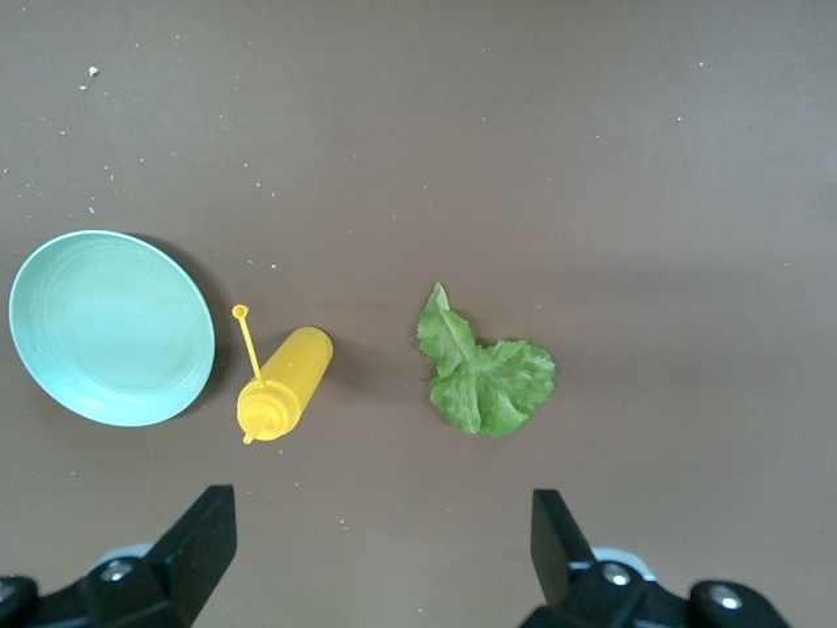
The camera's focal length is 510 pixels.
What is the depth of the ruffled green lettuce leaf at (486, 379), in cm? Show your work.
True size ~ 14.7 cm
Edge pixels: (417, 336), (537, 410)
Apparent size = sqrt((537 - 417)**2 + (410 - 336)**2) = 141 px
Depth = focal length * true size / apparent size = 510 * 14.7 / 141 = 53.2 cm
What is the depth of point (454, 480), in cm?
55.1
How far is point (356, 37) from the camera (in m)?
0.434
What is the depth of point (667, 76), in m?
0.437
